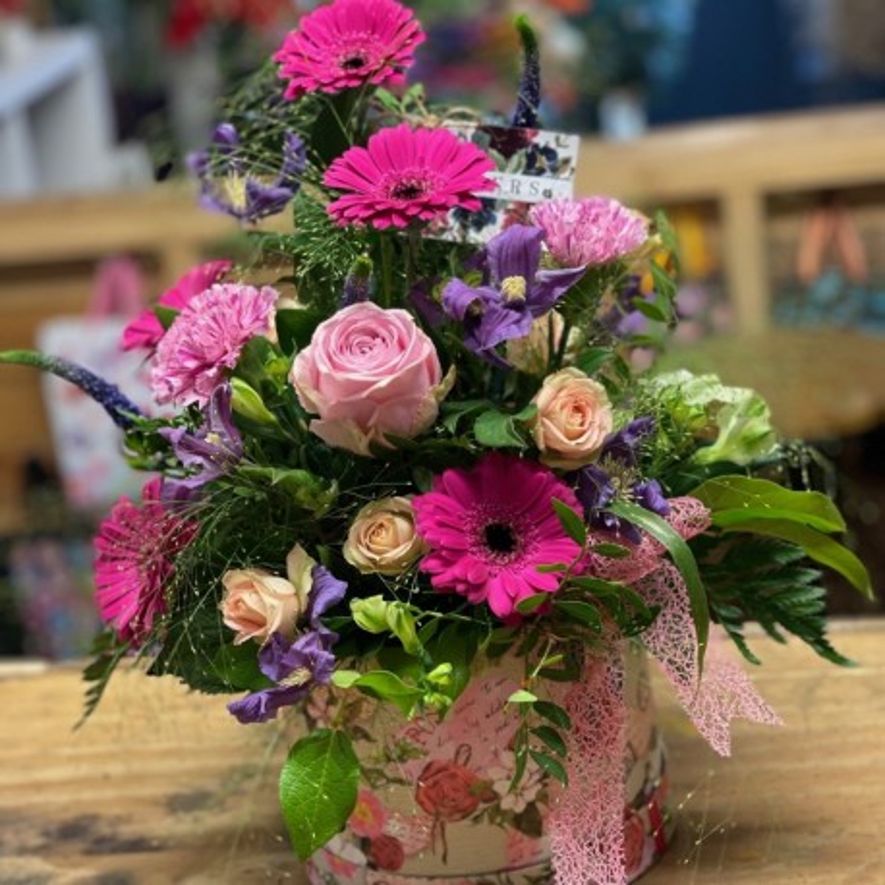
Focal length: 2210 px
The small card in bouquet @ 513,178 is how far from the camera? 126.0 centimetres or so.
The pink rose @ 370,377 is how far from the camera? 114.1 centimetres or so.
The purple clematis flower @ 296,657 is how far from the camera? 115.3 centimetres or so.
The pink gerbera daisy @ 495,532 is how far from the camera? 116.9 centimetres or so.
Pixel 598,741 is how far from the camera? 120.8 centimetres or so.
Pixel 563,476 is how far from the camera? 119.7 centimetres or so.
